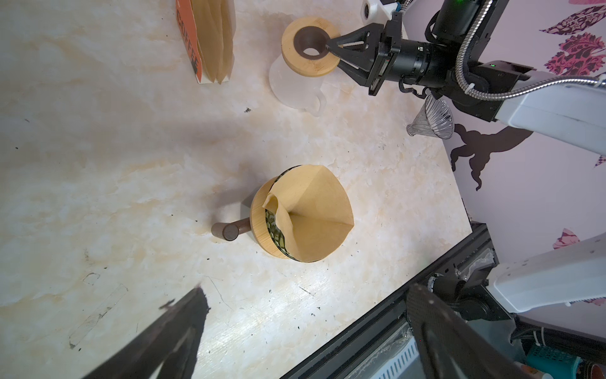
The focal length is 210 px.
Query: fingers to the tan paper coffee filter near x=308, y=200 how far
Result: 17.6 centimeters
